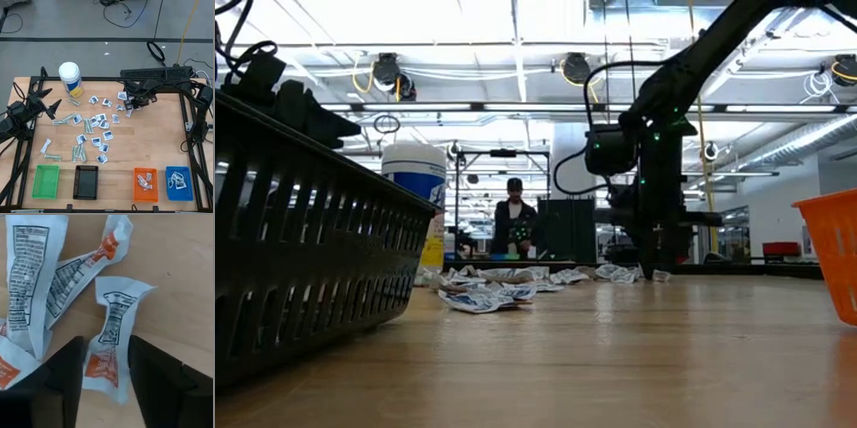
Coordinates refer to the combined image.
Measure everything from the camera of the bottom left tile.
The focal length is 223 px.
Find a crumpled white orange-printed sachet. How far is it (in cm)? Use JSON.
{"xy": [110, 339], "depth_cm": 9.8}
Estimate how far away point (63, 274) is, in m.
0.097
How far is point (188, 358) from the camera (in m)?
0.109
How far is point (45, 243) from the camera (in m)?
0.090
